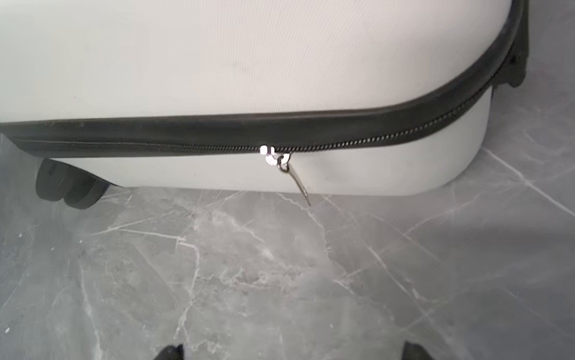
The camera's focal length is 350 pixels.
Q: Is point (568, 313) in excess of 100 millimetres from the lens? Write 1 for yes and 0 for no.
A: 1
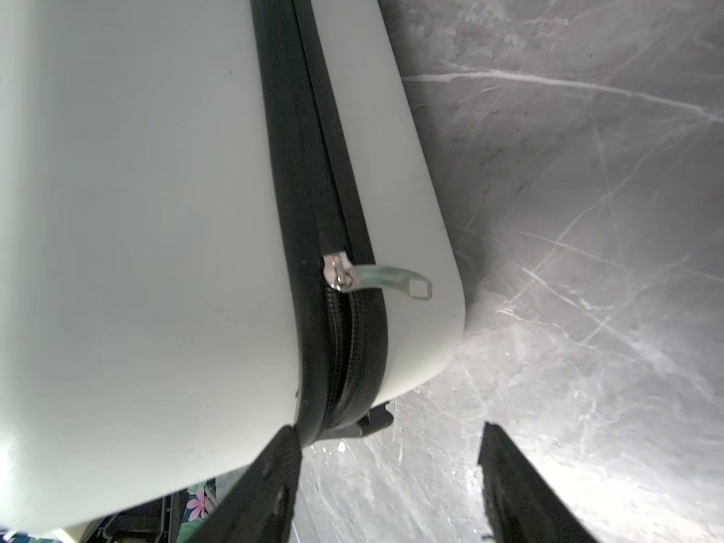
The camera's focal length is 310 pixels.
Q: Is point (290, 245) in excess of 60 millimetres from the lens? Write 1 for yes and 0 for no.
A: 1
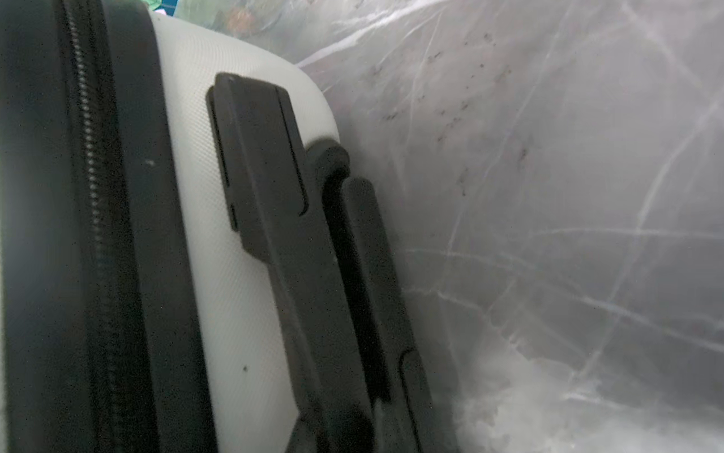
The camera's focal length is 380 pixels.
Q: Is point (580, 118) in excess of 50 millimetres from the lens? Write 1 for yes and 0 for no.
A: 1
